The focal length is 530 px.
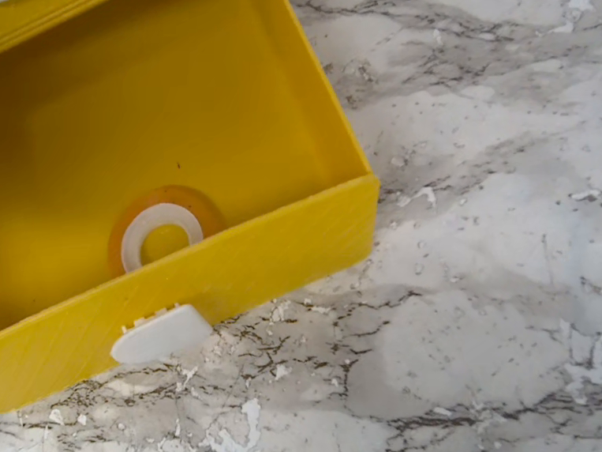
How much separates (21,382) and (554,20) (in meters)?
0.278

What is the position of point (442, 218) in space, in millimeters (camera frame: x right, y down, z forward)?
(58, -1, 241)

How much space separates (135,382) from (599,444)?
0.589 feet

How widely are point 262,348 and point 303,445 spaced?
0.135 ft

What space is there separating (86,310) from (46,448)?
0.087m

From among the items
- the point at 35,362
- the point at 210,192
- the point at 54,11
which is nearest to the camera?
the point at 35,362

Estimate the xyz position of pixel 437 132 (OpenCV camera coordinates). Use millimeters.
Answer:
(58, -37, 259)

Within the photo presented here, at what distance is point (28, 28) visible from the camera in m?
0.204

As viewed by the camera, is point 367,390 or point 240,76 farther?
point 240,76

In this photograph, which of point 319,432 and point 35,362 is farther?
point 319,432

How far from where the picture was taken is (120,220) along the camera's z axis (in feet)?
0.785

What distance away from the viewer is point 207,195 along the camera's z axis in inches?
9.79

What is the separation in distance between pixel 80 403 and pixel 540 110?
23.5 cm

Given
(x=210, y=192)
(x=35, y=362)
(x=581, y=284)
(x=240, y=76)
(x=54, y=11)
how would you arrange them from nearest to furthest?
(x=35, y=362) < (x=54, y=11) < (x=581, y=284) < (x=210, y=192) < (x=240, y=76)

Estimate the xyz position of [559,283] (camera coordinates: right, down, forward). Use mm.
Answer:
(98, 23, 225)

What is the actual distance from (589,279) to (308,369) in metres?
0.112

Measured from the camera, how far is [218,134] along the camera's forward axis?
26.1 centimetres

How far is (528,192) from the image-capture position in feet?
0.795

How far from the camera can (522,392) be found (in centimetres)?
20.9

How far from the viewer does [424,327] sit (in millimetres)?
222

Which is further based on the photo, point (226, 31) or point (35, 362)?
point (226, 31)

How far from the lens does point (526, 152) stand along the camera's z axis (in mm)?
250

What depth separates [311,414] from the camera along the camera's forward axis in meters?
0.210
